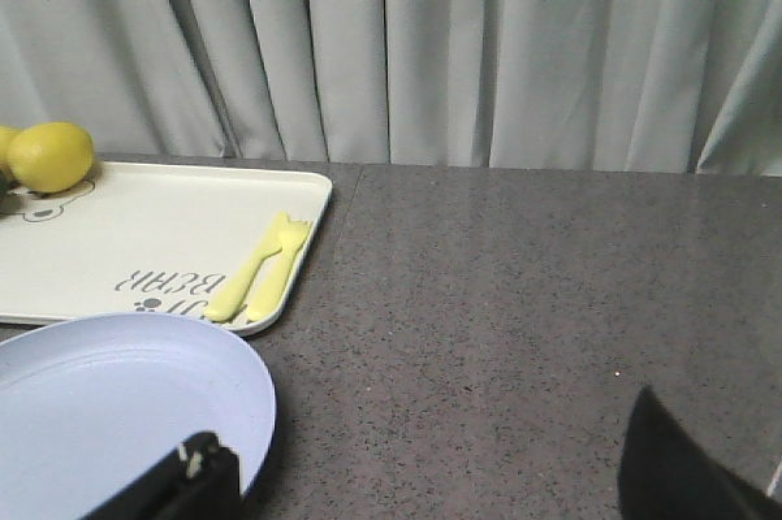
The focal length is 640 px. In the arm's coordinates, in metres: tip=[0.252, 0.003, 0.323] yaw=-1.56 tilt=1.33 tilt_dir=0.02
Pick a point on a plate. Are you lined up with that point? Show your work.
Plate: at (102, 393)
Spot straight below the gripper: below the image
Offset right in the image ≈ -0.215 m
Offset up in the image ≈ 0.236 m
Image right, in the arm's axes = (cos(yaw), sin(yaw)) = (cos(-1.56), sin(-1.56)) = (0.011, -1.000)
Image up, in the arm's axes = (-sin(yaw), cos(yaw)) = (1.000, 0.011)
Move = offset right × image right + offset up × image up = -0.215 × (0.011, -1.000) + 0.236 × (1.000, 0.011) = (0.234, 0.218) m
Target = tip + move = (0.252, 0.003) + (0.234, 0.218) = (0.486, 0.221) m
Length of the move = √(0.234² + 0.218²) = 0.320 m
Lined up (within 0.02 m)? 0.320 ≥ 0.02, so no
